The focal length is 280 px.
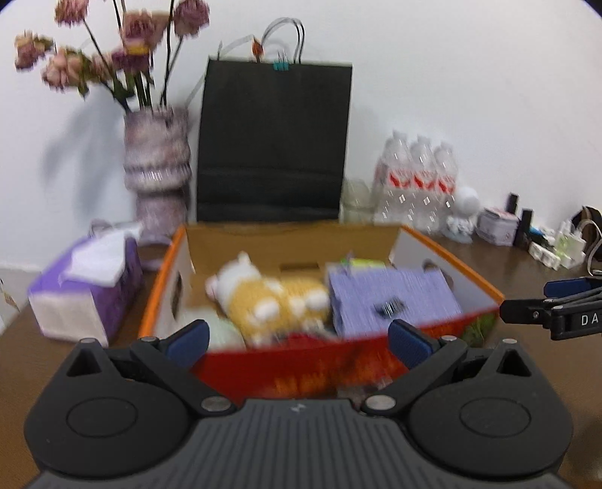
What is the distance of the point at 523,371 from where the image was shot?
0.06m

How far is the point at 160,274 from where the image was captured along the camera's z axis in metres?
0.23

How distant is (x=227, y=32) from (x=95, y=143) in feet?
1.26

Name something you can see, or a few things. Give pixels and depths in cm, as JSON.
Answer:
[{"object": "purple tissue box", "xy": [87, 282], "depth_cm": 21.0}, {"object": "lilac cloth pouch", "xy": [391, 297], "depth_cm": 27.4}, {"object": "black paper bag", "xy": [275, 147], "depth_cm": 45.1}]

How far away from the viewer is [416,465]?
0.124 feet

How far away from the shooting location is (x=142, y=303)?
305mm

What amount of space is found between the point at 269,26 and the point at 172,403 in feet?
2.06

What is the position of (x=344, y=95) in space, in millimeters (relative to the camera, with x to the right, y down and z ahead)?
(75, -263, 414)

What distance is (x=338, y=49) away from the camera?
47.2 centimetres

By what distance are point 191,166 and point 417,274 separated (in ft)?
1.48

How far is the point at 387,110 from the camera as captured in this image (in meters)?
0.54

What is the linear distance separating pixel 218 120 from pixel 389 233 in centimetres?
33.6

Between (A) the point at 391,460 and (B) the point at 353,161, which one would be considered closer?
(A) the point at 391,460

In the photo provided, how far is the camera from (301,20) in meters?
0.44

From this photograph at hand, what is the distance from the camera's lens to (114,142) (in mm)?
495

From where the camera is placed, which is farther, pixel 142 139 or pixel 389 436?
pixel 142 139

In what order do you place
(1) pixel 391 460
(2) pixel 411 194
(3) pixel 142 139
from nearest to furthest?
(1) pixel 391 460, (3) pixel 142 139, (2) pixel 411 194

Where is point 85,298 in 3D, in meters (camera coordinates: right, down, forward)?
(-0.198, 0.043, 0.204)
